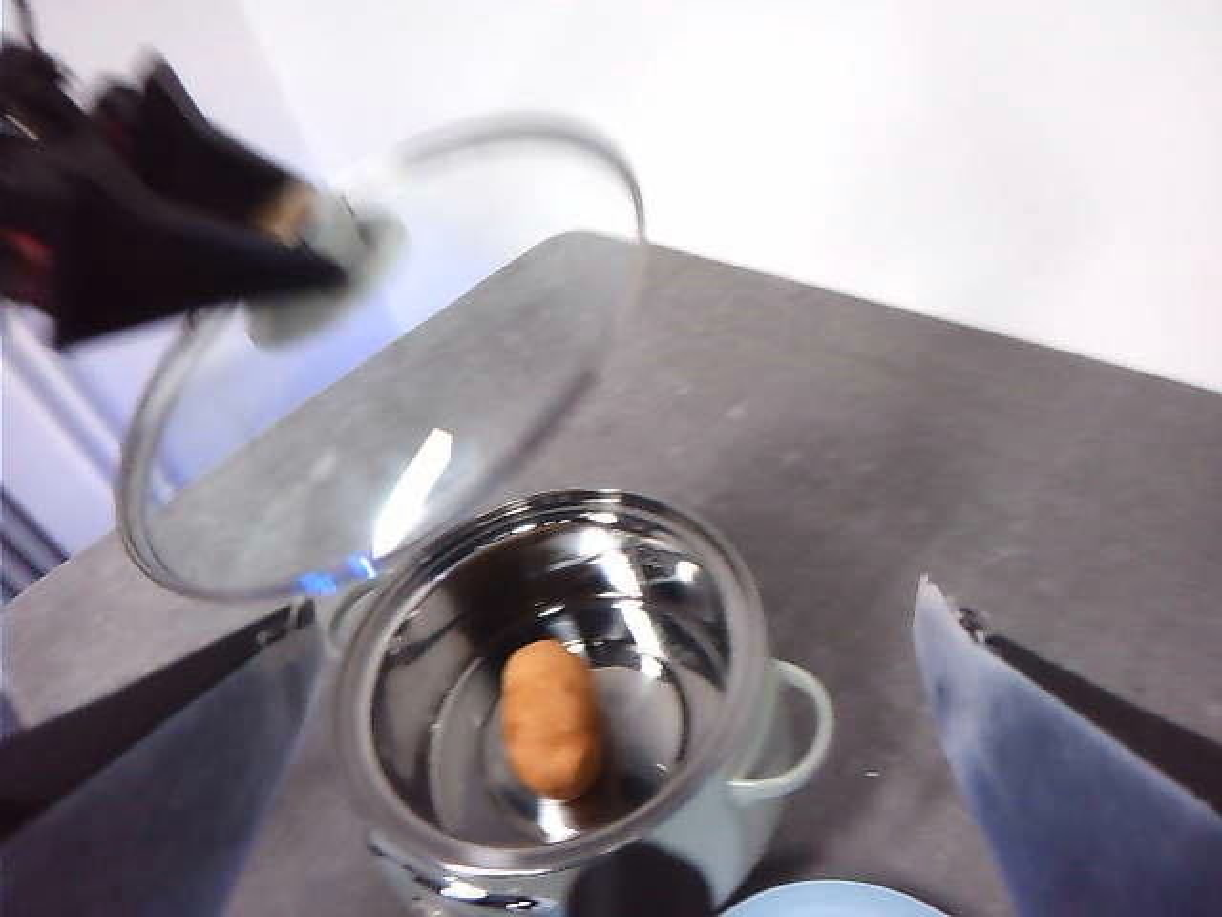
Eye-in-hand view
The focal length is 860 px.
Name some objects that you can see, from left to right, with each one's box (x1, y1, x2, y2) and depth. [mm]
metal pot: [336, 491, 832, 913], 512 mm
orange sweet potato: [502, 640, 603, 800], 464 mm

